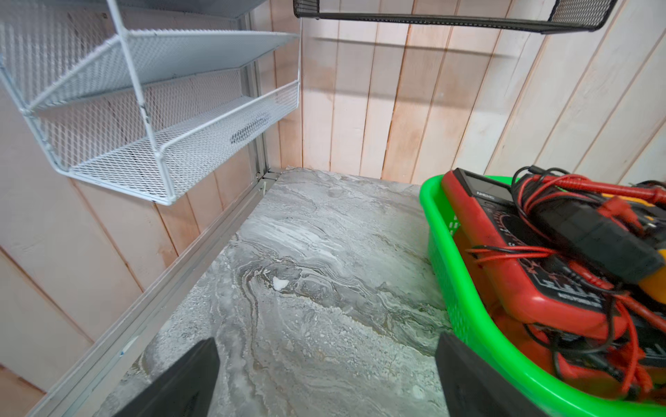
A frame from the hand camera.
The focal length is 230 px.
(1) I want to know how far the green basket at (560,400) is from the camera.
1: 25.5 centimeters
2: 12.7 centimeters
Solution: 2: 12.7 centimeters
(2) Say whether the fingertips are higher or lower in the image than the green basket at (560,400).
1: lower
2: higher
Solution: 2: higher
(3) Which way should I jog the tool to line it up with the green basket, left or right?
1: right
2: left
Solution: 1: right
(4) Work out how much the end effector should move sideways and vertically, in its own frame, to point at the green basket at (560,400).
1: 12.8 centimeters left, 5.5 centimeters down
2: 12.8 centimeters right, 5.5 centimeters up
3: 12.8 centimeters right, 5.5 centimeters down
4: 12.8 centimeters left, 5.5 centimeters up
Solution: 3: 12.8 centimeters right, 5.5 centimeters down
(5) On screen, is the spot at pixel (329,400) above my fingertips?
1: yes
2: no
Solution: 2: no
